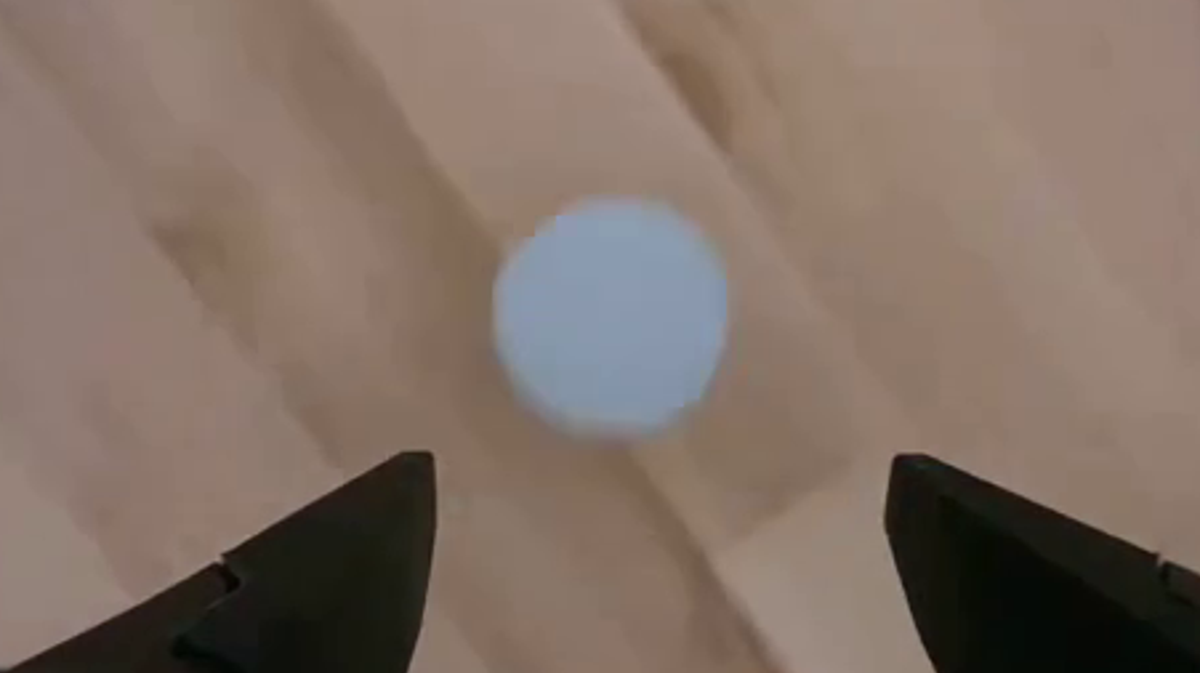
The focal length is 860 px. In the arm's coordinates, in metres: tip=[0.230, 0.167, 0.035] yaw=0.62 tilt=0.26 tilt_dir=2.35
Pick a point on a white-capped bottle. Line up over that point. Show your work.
White-capped bottle: pixel (610, 315)
Spot straight below the gripper: (664, 416)
Offset right in the picture ≈ -0.008 m
Offset up in the picture ≈ 0.023 m
Picture right, in the arm's axes = (cos(yaw), sin(yaw)) = (cos(0.62), sin(0.62)) = (0.814, 0.581)
Picture up, in the arm's axes = (-sin(yaw), cos(yaw)) = (-0.581, 0.814)
Move = offset right × picture right + offset up × picture up = -0.008 × (0.814, 0.581) + 0.023 × (-0.581, 0.814) = (-0.020, 0.014) m
Target = tip + move = (0.230, 0.167) + (-0.020, 0.014) = (0.210, 0.181) m
Length of the move = √((-0.020)² + 0.014²) = 0.024 m
Lined up before moving (within 0.02 m)? 0.024 ≥ 0.02, so no
